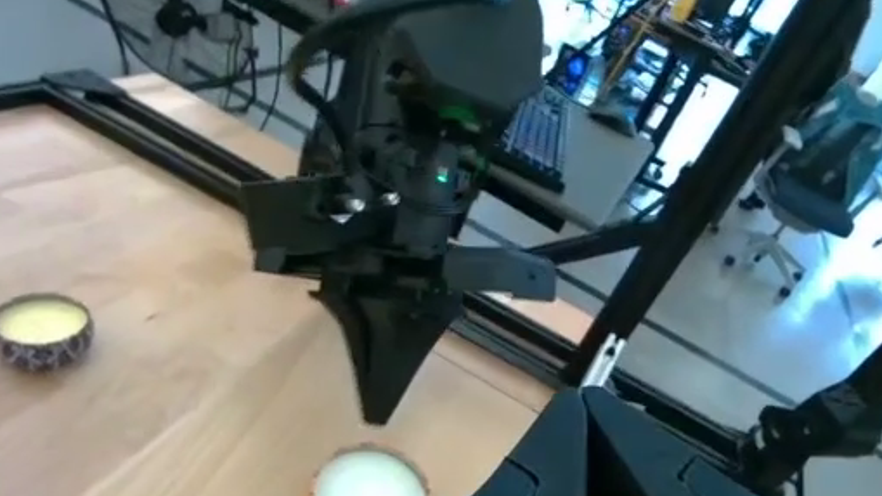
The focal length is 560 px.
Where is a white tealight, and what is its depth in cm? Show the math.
Location: (369, 488)
Endpoints: (314, 490), (424, 488)
Size in the image = √((424 - 314)² + (490 - 488)²) = 110 px
Physical size ≈ 5.5 cm
Depth = focal length · physical size / size in the image = 560 · 5.5 / 110 = 28.0 cm
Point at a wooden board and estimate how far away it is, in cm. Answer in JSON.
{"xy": [73, 443], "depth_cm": 40.7}
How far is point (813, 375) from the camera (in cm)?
286.5
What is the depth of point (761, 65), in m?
0.457
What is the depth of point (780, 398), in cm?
256.7
